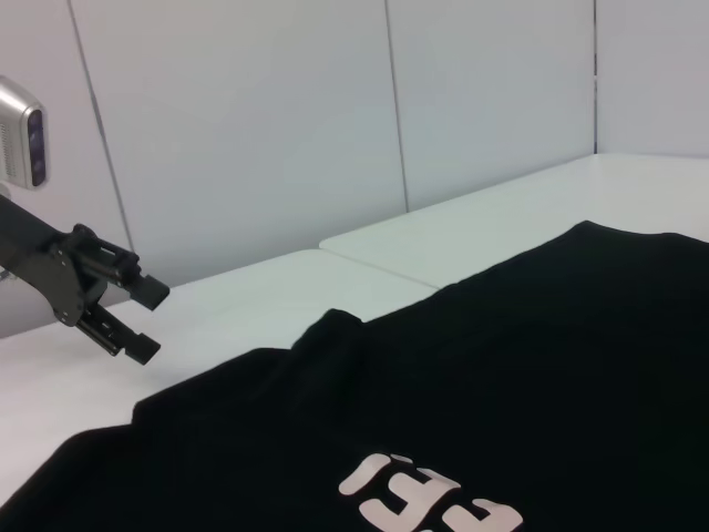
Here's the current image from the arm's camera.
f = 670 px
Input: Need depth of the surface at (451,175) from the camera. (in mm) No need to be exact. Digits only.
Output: 1035
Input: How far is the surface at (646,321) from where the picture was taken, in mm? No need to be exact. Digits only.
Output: 536
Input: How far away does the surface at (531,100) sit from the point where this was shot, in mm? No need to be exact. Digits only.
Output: 1084
